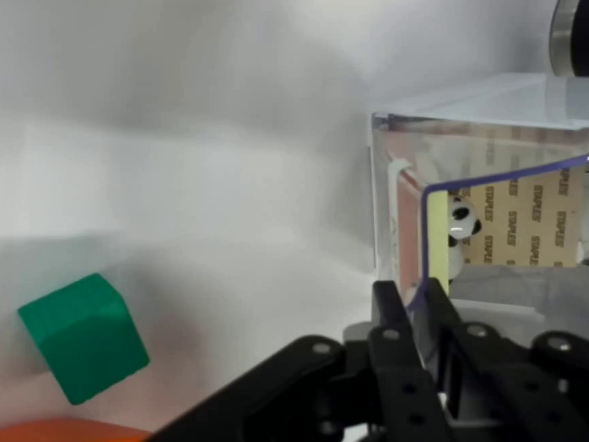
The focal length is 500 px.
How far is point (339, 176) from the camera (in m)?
0.252
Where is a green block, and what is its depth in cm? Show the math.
Location: (76, 320)
Edge pixels: (61, 288), (113, 384)
Size in the image = √((113 − 61)² + (384 − 288)²) = 109 px
Real size ≈ 3.9 cm
Distance from the camera = focal length × real size / size in the image = 500 × 3.9 / 109 = 17.9 cm
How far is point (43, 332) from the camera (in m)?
0.162
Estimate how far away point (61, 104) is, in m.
0.165
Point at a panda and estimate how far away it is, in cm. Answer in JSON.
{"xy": [464, 224], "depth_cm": 22.1}
